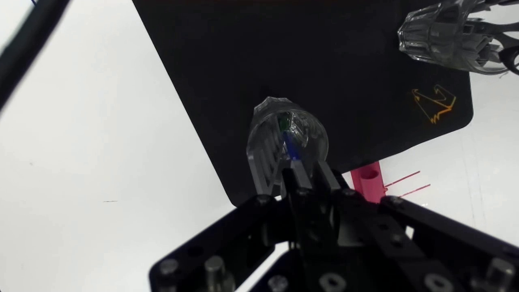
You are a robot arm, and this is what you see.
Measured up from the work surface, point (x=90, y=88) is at 0.0 in.
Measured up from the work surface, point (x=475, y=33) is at 4.8 in.
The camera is 15.7 in above the work surface.
